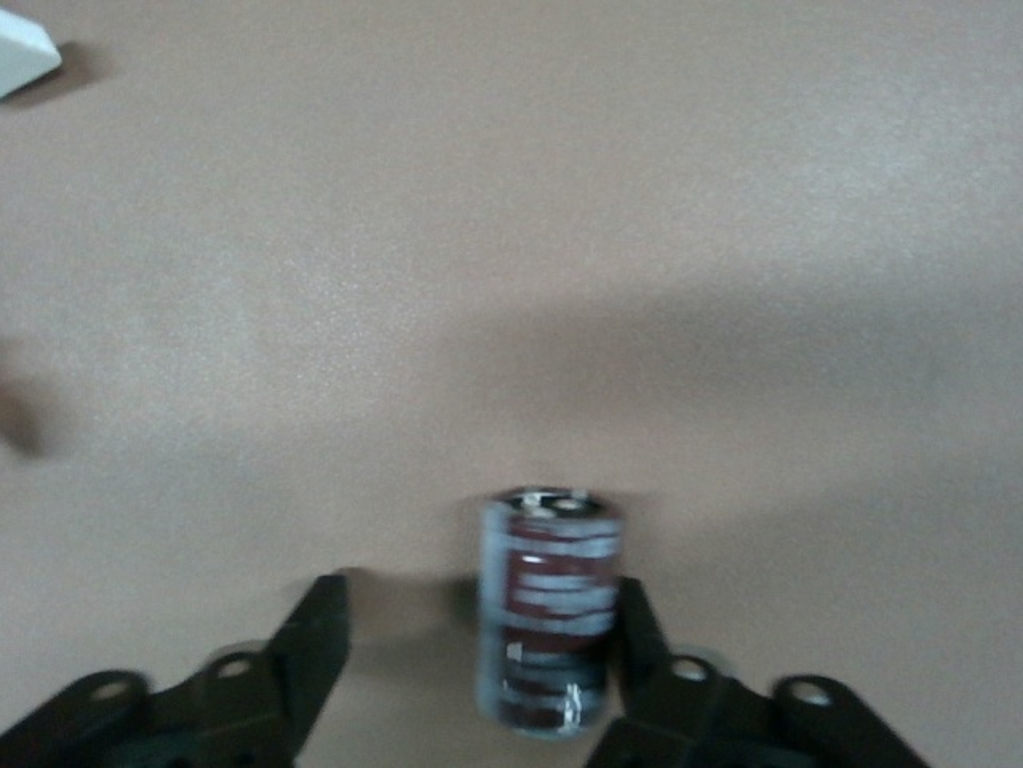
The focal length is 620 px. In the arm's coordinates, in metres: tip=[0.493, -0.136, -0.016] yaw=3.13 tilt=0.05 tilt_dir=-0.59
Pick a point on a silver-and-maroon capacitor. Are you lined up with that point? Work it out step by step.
Silver-and-maroon capacitor: at (552, 540)
Going straight down, the gripper lands at: (477, 625)
Offset right in the image ~ 0.020 m
Offset up in the image ~ 0.035 m
Image right, in the arm's axes = (cos(yaw), sin(yaw)) = (cos(3.13), sin(3.13)) = (-1.000, 0.012)
Image up, in the arm's axes = (-sin(yaw), cos(yaw)) = (-0.012, -1.000)
Move = offset right * image right + offset up * image up = 0.020 * (-1.000, 0.012) + 0.035 * (-0.012, -1.000) = (-0.020, -0.035) m
New position = tip + move = (0.493, -0.136) + (-0.020, -0.035) = (0.473, -0.171) m
Length of the move = sqrt((-0.020)**2 + (-0.035)**2) = 0.040 m
Lined up (within 0.02 m)? 0.040 >= 0.02, so no
